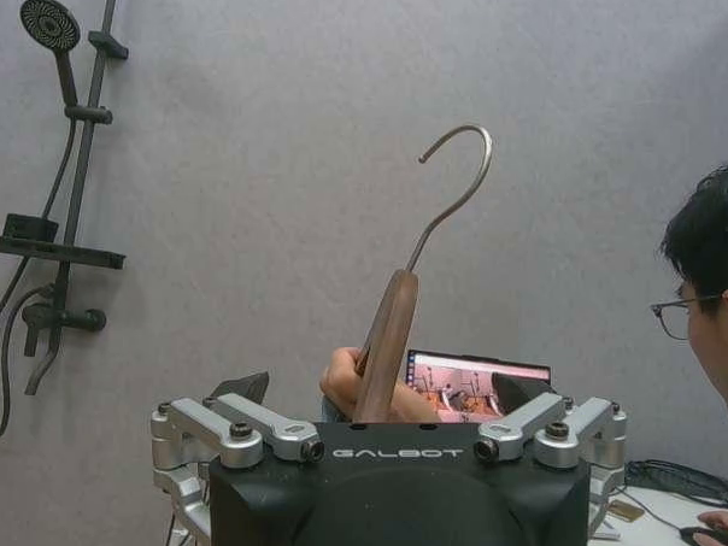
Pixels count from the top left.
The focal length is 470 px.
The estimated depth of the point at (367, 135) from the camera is 4.2 ft.
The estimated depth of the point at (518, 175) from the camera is 4.3 ft.
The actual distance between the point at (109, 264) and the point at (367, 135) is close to 2.4 ft.
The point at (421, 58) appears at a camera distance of 4.3 ft.
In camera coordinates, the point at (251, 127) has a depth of 4.2 ft.
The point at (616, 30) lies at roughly 4.3 ft from the camera.
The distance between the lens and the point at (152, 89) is 4.2 ft.
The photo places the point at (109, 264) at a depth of 3.8 ft.
